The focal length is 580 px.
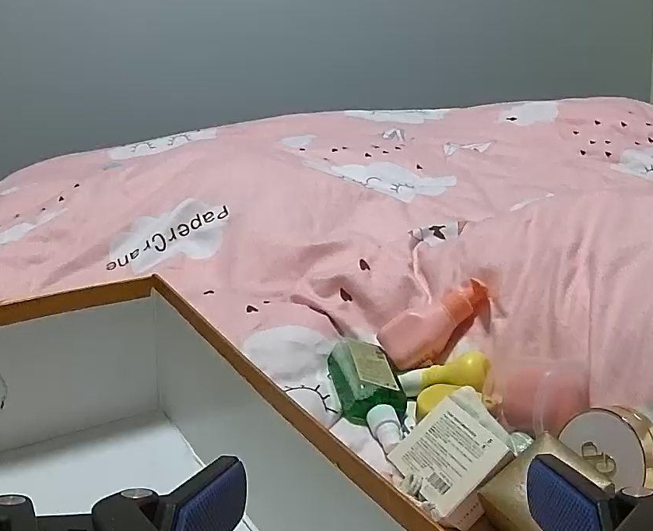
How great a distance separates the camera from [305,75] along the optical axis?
210.7 centimetres

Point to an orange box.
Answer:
(259, 368)

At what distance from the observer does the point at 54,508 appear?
0.32 meters

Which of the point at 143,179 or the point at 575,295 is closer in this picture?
the point at 575,295

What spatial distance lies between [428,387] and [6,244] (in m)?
0.59

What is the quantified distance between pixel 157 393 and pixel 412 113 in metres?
1.09

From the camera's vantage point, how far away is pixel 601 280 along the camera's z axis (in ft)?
1.30

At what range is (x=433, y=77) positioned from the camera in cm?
219.0

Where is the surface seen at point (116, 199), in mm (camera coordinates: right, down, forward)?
(-294, -96, 774)

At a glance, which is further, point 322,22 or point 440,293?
point 322,22

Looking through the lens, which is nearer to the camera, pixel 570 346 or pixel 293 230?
pixel 570 346

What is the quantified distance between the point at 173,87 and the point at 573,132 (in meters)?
1.47

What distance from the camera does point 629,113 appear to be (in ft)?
3.60

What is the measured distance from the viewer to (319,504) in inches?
10.17

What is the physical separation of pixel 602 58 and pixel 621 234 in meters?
2.26

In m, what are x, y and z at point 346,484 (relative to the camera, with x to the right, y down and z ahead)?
(0.008, 0.094, 0.237)

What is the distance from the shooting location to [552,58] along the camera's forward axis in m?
2.23

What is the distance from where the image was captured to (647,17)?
219.3 centimetres
